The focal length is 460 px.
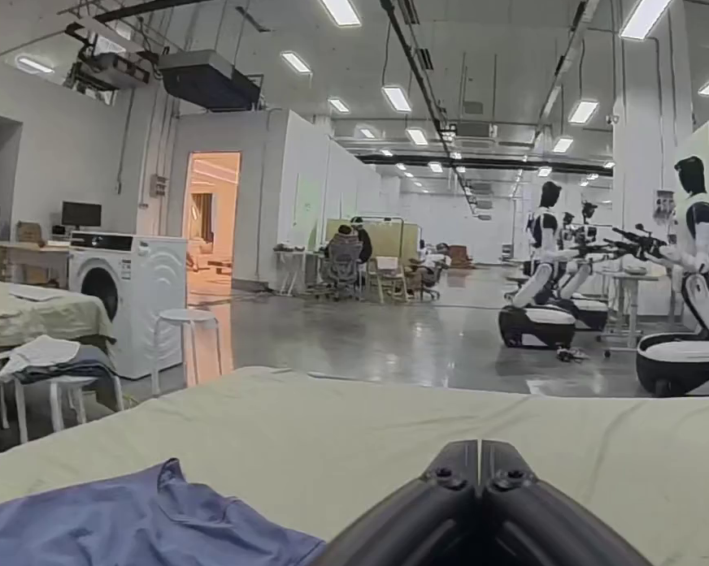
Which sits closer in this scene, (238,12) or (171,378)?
(171,378)

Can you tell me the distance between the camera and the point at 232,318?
5453 mm

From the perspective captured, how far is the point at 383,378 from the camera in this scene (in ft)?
10.533

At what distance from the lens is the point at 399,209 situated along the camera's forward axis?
357.84 inches

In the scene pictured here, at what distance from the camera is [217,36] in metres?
7.671

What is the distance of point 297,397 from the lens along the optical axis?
1.158m

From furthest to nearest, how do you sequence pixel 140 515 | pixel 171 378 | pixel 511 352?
pixel 511 352 > pixel 171 378 > pixel 140 515

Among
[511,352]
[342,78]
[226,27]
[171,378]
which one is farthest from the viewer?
[342,78]

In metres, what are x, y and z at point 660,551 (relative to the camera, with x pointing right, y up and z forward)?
(0.355, -0.356, 0.429)

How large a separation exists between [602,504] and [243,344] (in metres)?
3.858

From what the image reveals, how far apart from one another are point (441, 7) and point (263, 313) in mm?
5864

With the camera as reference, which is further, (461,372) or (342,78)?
(342,78)

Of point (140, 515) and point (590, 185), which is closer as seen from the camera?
point (140, 515)

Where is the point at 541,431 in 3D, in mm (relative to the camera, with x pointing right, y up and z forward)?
(384, -328, 900)

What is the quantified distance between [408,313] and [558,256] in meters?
2.840

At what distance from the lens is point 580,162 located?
791.8 centimetres

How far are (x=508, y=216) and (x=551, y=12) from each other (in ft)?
12.706

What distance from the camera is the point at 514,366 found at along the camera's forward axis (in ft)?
11.490

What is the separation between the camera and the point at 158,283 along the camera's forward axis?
2782 mm

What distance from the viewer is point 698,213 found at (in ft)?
7.118

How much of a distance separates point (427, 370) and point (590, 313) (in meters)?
2.503

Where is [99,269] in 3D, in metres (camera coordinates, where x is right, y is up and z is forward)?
(-1.576, 0.054, 2.619)

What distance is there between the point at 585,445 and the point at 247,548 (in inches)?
26.20
